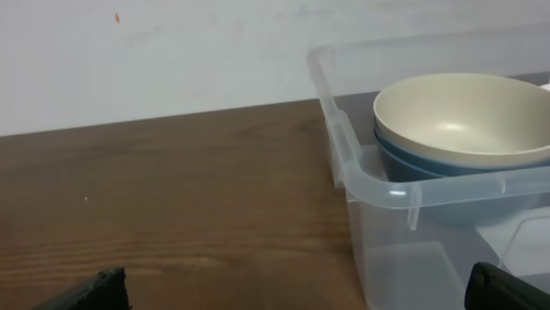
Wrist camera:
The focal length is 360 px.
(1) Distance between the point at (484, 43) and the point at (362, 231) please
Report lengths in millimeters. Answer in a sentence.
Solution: distance from the point at (484, 43) to the point at (362, 231) is roughly 304 millimeters
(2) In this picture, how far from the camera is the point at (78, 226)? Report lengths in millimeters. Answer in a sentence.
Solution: Relative to the camera, the point at (78, 226) sits at a depth of 397 millimeters.
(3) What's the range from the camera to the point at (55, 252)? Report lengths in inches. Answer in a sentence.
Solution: The estimated depth of the point at (55, 252) from the camera is 14.4 inches.
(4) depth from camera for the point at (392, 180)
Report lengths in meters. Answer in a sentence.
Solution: The distance between the lens and the point at (392, 180) is 0.324 meters.
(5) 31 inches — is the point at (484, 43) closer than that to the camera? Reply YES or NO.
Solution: YES
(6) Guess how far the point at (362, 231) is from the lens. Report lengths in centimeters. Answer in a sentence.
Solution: From where the picture was taken, the point at (362, 231) is about 22.1 centimeters away.
